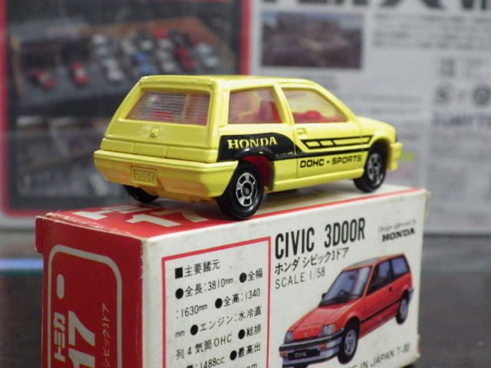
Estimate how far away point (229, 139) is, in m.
0.16
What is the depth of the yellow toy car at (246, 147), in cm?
16.8
